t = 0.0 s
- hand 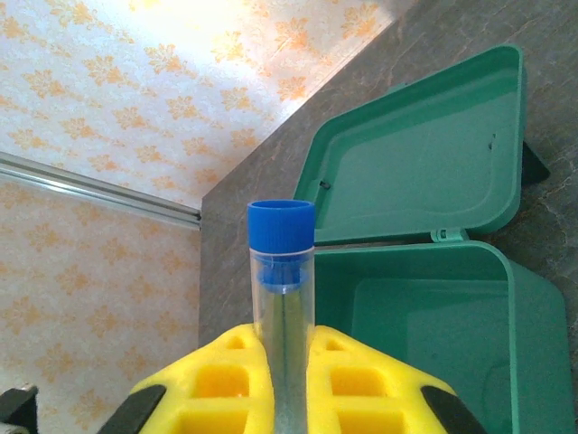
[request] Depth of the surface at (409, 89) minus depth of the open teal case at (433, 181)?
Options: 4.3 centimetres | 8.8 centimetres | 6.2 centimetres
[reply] 4.3 centimetres
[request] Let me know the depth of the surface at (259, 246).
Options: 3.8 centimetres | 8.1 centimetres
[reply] 8.1 centimetres
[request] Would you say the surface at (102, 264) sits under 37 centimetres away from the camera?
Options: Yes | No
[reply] No
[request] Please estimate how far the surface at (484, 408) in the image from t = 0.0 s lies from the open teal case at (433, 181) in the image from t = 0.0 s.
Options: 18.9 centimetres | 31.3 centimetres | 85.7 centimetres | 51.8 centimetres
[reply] 18.9 centimetres
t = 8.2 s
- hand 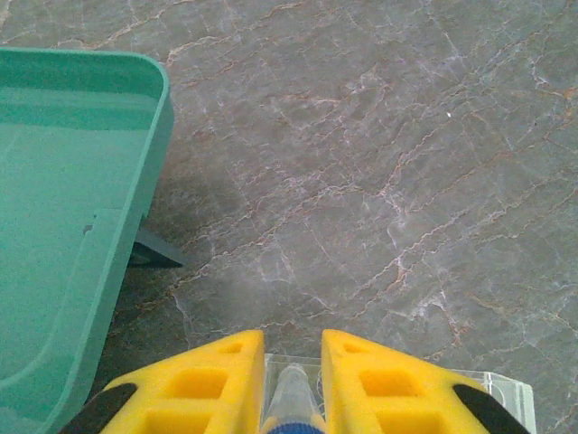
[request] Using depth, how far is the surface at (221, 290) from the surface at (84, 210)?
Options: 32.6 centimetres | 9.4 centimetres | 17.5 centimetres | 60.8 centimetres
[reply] 9.4 centimetres
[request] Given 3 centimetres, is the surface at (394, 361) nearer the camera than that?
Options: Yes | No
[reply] No
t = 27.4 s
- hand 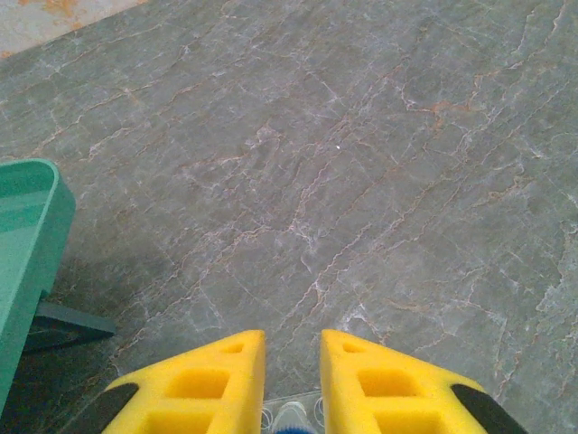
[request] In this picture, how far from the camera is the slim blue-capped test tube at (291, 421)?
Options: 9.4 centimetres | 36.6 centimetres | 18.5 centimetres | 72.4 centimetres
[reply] 18.5 centimetres
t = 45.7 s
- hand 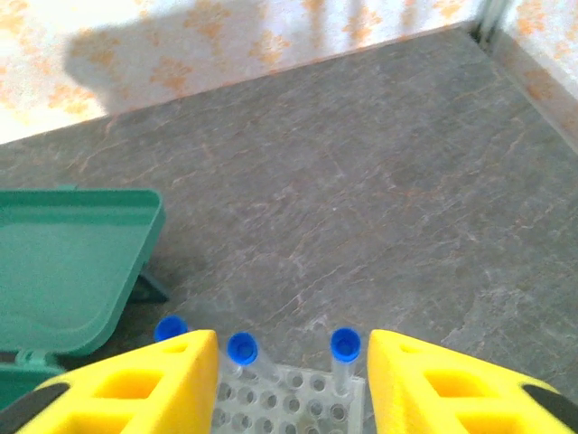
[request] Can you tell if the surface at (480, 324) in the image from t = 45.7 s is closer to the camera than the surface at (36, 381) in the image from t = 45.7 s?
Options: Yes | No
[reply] No
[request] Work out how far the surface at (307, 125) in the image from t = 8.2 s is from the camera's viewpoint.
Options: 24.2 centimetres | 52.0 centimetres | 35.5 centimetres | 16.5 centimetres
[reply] 24.2 centimetres
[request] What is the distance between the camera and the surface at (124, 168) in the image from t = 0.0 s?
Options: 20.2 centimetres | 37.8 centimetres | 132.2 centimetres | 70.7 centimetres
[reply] 70.7 centimetres
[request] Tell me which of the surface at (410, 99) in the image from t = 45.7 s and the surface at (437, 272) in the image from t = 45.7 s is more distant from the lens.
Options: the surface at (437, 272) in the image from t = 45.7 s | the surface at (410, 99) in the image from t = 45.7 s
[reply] the surface at (410, 99) in the image from t = 45.7 s
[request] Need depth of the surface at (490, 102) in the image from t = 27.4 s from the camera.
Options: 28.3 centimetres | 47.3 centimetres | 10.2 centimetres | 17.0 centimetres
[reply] 28.3 centimetres
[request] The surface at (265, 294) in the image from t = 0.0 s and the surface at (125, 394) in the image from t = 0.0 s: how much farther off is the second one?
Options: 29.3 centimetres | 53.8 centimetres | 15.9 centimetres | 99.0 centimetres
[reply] 53.8 centimetres
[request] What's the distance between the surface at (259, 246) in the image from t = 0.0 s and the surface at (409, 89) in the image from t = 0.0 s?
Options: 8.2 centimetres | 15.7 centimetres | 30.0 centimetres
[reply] 30.0 centimetres
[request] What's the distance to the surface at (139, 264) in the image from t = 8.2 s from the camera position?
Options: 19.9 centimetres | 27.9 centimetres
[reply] 19.9 centimetres
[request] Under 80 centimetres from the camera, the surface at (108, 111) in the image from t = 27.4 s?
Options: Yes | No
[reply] Yes
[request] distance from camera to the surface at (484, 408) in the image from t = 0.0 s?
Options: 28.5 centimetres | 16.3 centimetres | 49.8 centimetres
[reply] 28.5 centimetres
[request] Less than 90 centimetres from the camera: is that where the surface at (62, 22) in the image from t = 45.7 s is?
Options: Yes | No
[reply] Yes
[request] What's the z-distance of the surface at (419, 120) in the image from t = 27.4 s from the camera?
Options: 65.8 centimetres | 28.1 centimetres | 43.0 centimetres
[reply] 28.1 centimetres
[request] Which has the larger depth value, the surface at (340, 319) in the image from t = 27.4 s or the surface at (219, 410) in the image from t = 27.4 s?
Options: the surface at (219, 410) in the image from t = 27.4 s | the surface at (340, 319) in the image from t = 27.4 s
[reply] the surface at (340, 319) in the image from t = 27.4 s
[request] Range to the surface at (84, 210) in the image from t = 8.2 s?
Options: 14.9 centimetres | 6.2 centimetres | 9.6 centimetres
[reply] 14.9 centimetres
